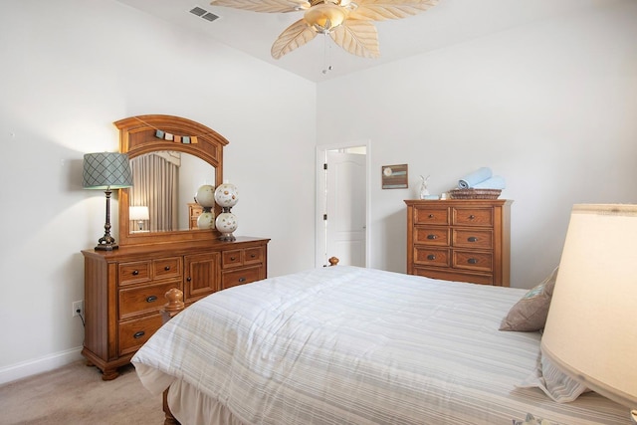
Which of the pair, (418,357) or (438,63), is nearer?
(418,357)

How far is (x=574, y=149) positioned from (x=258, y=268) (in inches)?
124

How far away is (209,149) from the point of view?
3588mm

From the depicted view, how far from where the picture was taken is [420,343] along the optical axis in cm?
118

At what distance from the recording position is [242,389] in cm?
129

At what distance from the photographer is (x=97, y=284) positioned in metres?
2.56

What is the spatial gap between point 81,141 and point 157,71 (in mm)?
984

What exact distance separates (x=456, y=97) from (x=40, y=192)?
392 cm

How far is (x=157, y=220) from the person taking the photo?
315cm

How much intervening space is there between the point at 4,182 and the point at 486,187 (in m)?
3.92

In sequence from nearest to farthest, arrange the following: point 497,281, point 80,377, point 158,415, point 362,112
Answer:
point 158,415
point 80,377
point 497,281
point 362,112

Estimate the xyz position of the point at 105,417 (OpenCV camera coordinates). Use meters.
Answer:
(-1.24, 1.19, 2.00)

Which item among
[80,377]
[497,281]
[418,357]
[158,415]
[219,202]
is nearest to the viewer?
[418,357]

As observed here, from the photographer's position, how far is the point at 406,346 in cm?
116

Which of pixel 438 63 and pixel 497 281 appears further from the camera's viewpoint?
pixel 438 63

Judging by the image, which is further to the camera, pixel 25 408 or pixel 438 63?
pixel 438 63

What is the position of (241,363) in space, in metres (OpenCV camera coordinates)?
(-0.30, 0.59, 1.34)

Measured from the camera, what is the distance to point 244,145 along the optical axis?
13.3 feet

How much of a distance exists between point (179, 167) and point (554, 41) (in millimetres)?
3715

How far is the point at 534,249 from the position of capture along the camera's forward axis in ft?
10.7

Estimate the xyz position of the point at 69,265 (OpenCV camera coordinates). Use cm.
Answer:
(-197, 42, 273)

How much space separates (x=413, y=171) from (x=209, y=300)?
119 inches

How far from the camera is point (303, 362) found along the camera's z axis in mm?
1216
